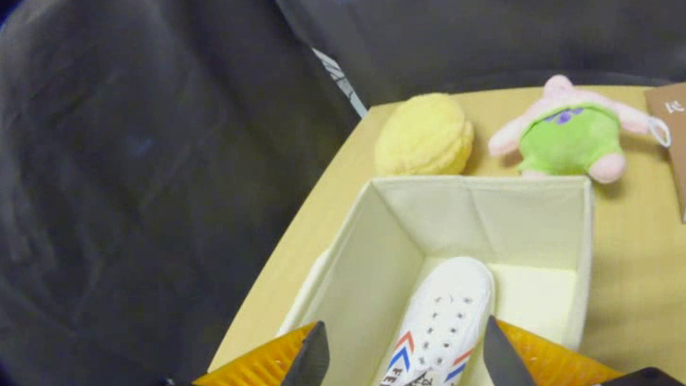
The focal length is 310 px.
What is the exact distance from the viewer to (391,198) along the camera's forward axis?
28.7cm

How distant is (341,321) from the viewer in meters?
0.253

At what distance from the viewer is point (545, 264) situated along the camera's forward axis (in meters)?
0.260

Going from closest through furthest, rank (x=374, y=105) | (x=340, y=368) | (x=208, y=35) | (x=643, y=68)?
(x=340, y=368) → (x=643, y=68) → (x=208, y=35) → (x=374, y=105)

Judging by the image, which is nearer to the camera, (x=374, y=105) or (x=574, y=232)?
(x=574, y=232)

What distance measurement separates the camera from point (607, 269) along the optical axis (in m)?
0.233

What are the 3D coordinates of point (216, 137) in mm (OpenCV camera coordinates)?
(-287, -143, 651)

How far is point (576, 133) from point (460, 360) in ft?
0.980

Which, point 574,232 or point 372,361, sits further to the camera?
point 372,361

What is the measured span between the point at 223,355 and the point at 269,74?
712mm

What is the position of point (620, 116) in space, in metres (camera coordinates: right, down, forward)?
(0.336, -0.122, 0.264)

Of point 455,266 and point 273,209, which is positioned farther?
point 273,209

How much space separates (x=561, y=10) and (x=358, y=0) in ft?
1.498

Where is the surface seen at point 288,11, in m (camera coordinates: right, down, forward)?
(-0.178, -0.561, 0.707)

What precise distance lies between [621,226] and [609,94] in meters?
0.334

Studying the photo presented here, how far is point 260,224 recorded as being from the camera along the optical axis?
73.3cm

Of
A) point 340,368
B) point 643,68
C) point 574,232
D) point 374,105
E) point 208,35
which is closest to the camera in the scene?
point 574,232

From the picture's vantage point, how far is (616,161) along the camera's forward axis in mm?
234

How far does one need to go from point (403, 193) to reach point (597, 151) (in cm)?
22.3

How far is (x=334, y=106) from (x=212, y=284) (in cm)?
62.7

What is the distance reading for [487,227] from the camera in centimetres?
25.5

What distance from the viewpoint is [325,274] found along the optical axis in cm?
24.8

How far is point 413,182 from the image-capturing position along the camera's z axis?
25.4 centimetres
